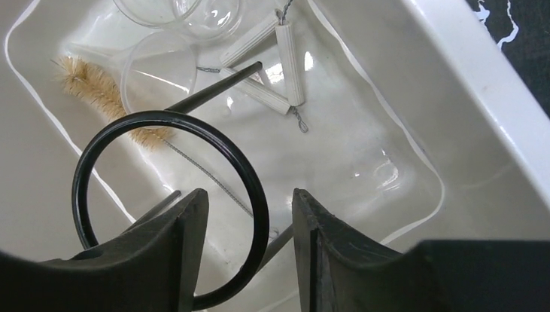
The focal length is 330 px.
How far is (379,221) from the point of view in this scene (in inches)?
8.82

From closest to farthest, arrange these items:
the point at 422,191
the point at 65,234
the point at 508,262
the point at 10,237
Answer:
the point at 508,262 → the point at 10,237 → the point at 65,234 → the point at 422,191

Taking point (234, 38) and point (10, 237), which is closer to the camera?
point (10, 237)

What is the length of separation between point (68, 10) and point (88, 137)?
89 mm

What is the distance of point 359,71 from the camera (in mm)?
207

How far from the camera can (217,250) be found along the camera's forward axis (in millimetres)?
261

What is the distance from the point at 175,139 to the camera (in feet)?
0.813

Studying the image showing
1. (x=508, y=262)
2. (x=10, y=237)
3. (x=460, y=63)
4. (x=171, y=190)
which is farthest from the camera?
(x=171, y=190)

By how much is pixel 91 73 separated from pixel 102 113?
1.20 inches

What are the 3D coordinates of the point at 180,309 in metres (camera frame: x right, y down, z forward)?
(-0.030, 0.048, 0.101)

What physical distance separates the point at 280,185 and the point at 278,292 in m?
0.077

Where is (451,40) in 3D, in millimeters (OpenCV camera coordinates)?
(44, -29, 82)

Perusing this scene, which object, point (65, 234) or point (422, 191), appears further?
point (422, 191)

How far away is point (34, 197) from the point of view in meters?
0.190

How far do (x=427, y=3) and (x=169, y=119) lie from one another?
8.7cm

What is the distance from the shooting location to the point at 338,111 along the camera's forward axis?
0.737ft

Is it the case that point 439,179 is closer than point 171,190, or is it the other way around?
point 439,179

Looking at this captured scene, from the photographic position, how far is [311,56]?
219 mm

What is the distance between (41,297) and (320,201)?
20.8cm

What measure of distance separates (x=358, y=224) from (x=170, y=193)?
0.145 m

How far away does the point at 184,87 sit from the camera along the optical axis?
9.41 inches

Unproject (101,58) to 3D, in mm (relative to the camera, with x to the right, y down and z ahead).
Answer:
(-132, -74, 242)

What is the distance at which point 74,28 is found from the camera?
9.20 inches
